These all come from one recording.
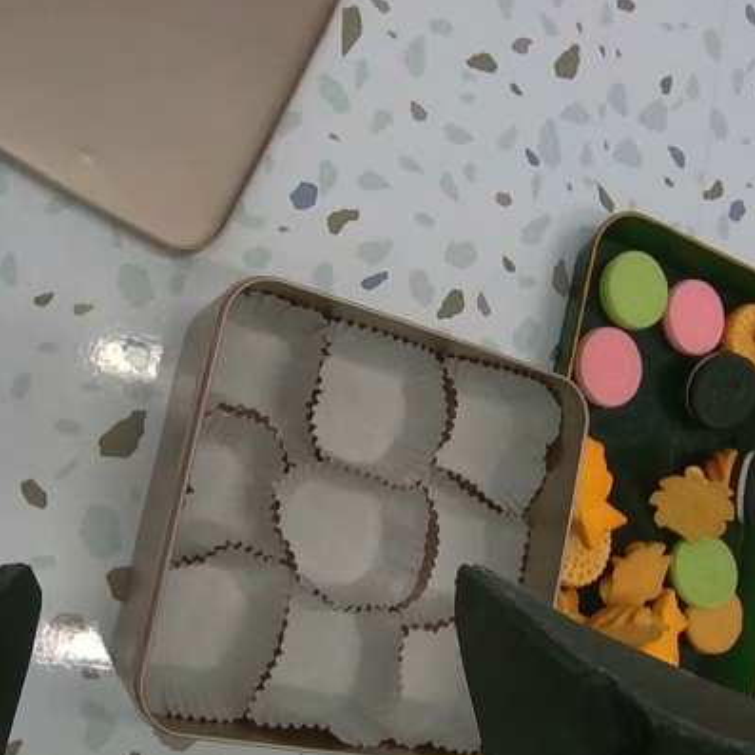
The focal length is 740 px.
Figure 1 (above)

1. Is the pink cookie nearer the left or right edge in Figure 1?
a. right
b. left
a. right
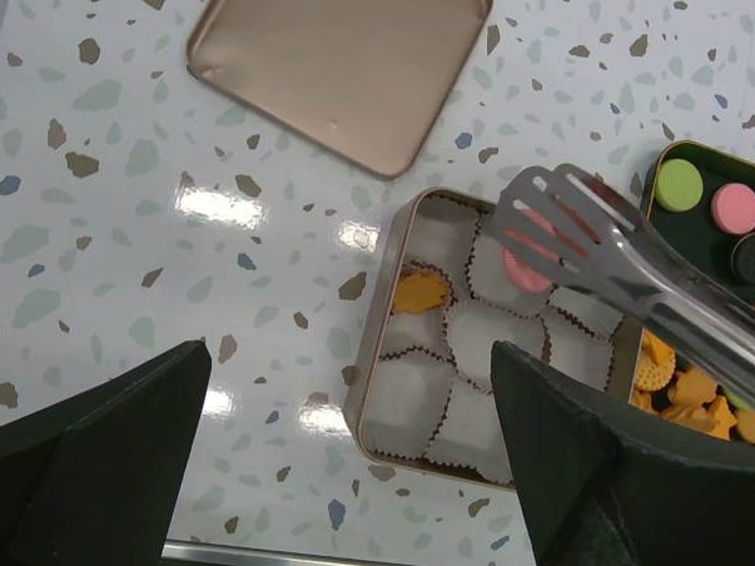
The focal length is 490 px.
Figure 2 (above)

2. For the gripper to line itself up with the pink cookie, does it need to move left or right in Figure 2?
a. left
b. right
b. right
